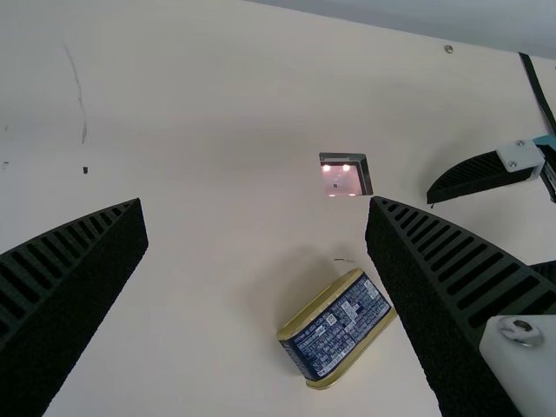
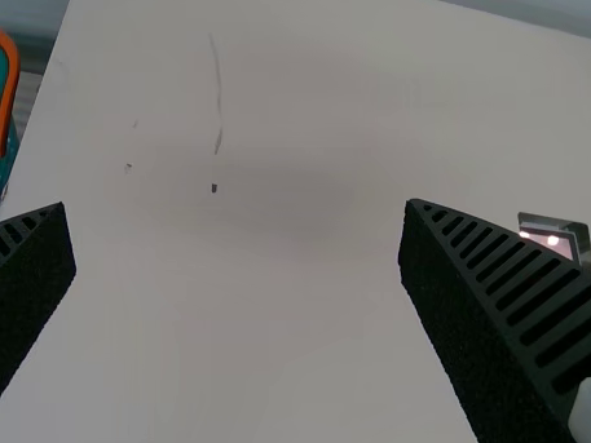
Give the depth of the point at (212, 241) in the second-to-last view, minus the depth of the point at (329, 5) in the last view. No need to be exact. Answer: -11 centimeters
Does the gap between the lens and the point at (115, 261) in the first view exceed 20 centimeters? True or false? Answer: false
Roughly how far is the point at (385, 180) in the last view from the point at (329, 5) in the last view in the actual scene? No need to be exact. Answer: approximately 16 centimeters
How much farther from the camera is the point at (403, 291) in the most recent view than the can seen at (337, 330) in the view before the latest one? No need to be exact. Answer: 7 centimeters
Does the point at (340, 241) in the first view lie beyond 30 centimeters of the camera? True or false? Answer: true
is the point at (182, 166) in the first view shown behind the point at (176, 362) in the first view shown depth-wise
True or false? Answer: true
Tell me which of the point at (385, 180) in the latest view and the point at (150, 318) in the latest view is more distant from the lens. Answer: the point at (385, 180) in the latest view
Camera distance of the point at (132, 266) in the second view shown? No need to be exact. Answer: approximately 31 centimeters
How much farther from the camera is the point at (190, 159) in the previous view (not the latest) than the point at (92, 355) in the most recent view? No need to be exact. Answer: 4 centimeters
